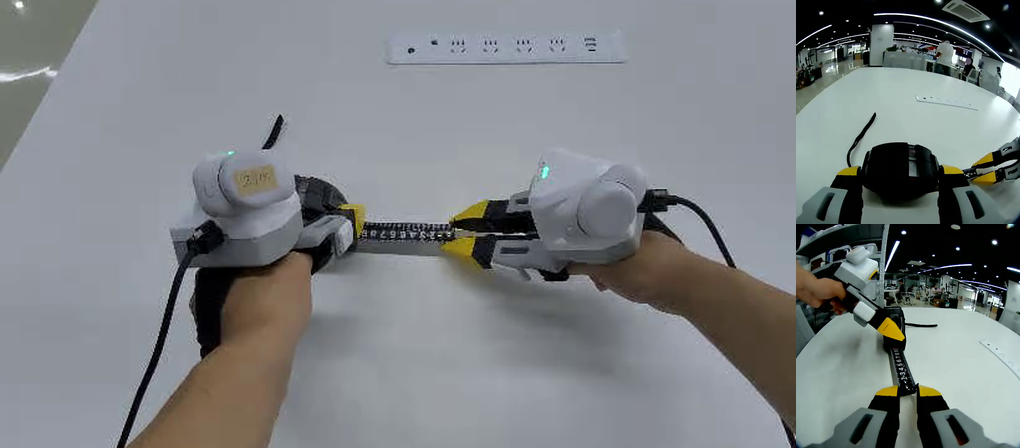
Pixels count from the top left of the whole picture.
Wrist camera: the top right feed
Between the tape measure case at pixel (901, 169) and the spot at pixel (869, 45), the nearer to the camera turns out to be the tape measure case at pixel (901, 169).
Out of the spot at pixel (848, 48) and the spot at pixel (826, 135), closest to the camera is the spot at pixel (826, 135).
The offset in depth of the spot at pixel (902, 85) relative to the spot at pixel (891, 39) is -381 centimetres.
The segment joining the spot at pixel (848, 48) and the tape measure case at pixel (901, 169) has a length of 670 centimetres.
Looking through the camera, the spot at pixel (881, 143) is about 18 centimetres away.
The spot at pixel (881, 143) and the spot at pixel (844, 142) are 8 centimetres apart.
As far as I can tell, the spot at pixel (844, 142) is 17 centimetres from the camera.
